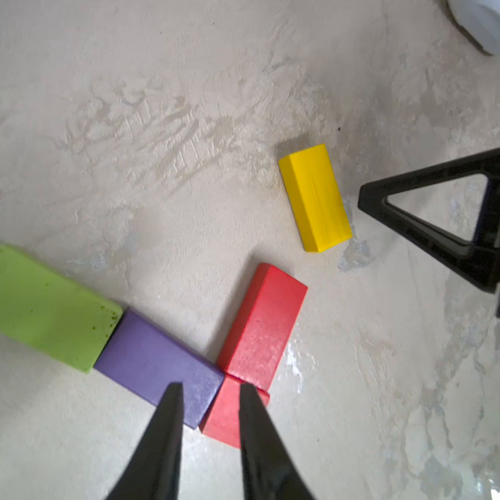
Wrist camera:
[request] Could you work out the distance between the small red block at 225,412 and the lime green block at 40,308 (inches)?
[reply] ~4.1 inches
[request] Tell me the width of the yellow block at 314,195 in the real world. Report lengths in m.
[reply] ~0.034 metres
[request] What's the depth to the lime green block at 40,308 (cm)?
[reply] ~12.7 centimetres
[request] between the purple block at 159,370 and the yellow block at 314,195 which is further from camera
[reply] the yellow block
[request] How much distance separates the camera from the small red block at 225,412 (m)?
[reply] ~0.154 metres
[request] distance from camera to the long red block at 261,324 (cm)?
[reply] ~16.4 centimetres
